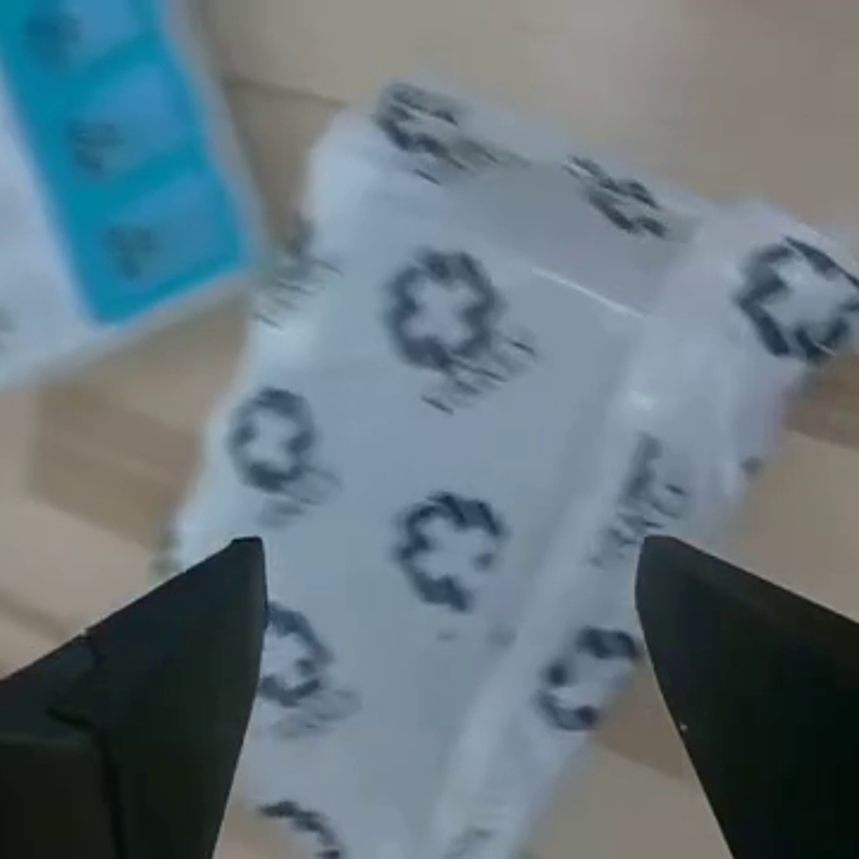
left/right distance from the fingertips to the white pouch at [545, 337]
Options: 0.020 m to the left | 0.020 m to the right
0.020 m to the right

Is the pill organiser at [39, 110] to your left, gripper-wise?
Options: Yes | No
Yes

Along the approach axis, how far is the white pouch at [545, 337] ahead of the jaws?
Options: 0.045 m | 0.077 m
0.045 m

remaining TCP advance to the pill organiser at [39, 110]?
Options: 0.380 m | 0.104 m | 0.199 m
0.104 m

